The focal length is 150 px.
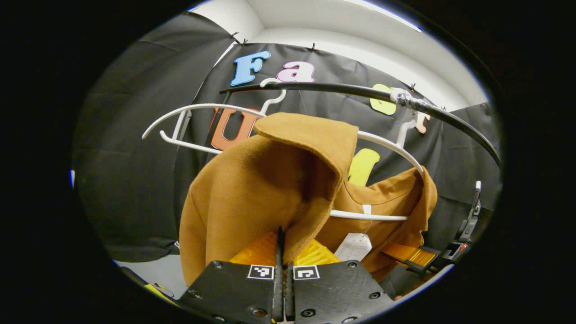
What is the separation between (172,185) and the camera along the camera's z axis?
0.612m

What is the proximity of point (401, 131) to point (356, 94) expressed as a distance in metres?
0.079

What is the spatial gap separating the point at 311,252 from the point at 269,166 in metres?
0.083

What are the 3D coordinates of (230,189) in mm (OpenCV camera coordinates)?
(-45, 23, 104)

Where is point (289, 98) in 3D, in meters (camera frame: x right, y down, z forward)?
(0.006, -0.377, 0.656)

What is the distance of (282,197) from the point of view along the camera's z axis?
0.114 m

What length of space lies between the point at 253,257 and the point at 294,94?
0.746 meters

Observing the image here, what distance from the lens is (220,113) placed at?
31.9 cm

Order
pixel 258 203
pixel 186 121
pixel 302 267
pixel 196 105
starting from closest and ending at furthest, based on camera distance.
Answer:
pixel 302 267, pixel 258 203, pixel 196 105, pixel 186 121

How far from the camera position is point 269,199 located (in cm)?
11.3

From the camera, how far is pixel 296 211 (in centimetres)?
11.3

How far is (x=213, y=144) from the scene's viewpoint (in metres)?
0.663

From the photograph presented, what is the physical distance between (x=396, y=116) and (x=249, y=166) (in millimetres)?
828

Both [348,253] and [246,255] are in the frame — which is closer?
[246,255]

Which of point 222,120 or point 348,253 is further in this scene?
point 222,120

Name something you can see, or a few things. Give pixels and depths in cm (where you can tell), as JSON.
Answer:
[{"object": "brown garment", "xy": [252, 189], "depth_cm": 10.9}, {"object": "white tag", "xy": [353, 246], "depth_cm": 12.9}, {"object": "dark rail", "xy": [360, 92], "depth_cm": 14.4}, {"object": "white hanger", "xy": [386, 143]}]

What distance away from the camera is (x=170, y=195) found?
0.602 meters

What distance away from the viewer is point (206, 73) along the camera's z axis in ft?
1.992
